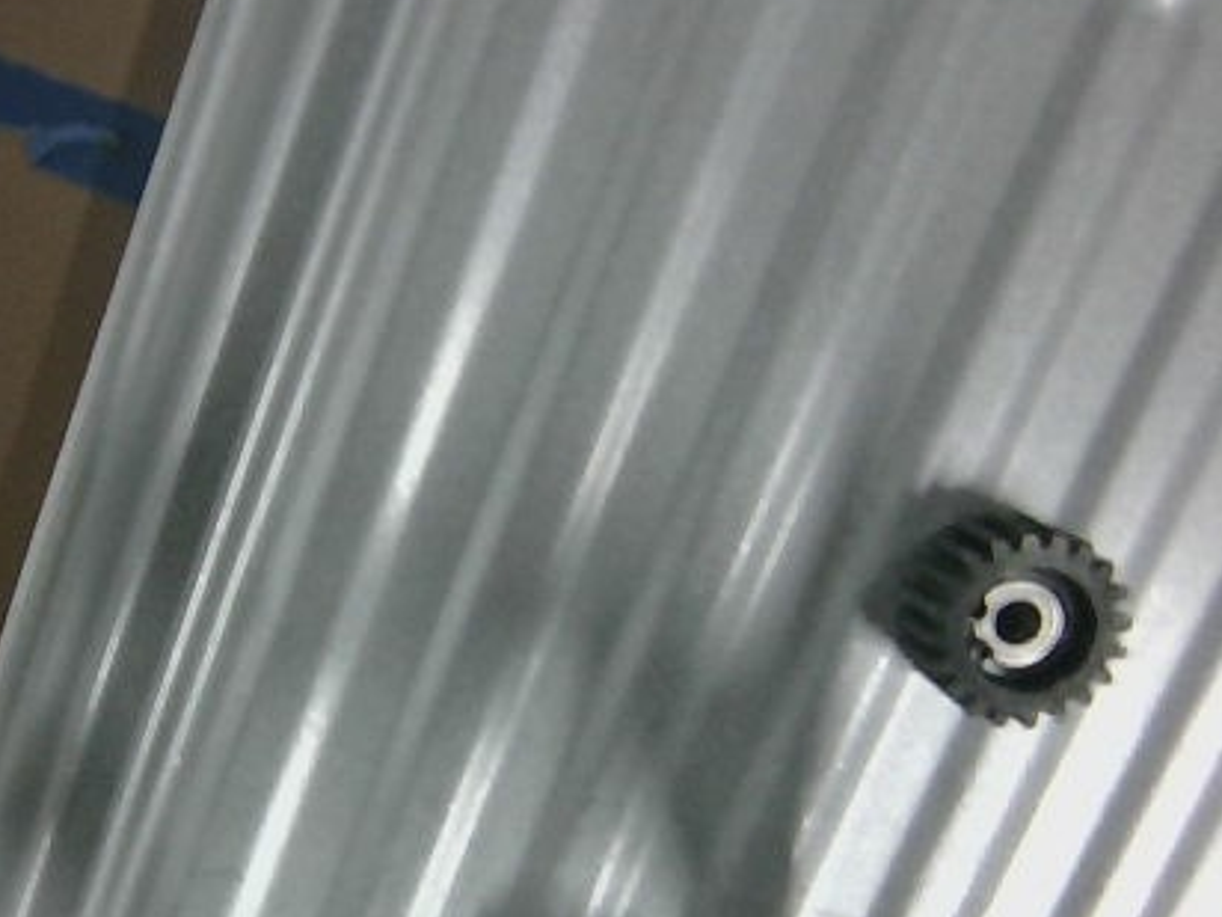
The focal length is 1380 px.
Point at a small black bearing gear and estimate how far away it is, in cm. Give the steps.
Position in the image: (1012, 612)
Edge pixels: (973, 713), (1045, 527)
Span in the image = sqrt((1045 - 973)^2 + (713 - 527)^2) = 199 px
Real span: about 2.1 cm
Depth = focal length * real span / span in the image = 1380 * 2.1 / 199 = 14.6 cm
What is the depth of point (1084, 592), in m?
0.144
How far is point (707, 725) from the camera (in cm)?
16.0
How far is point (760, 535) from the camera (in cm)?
15.5
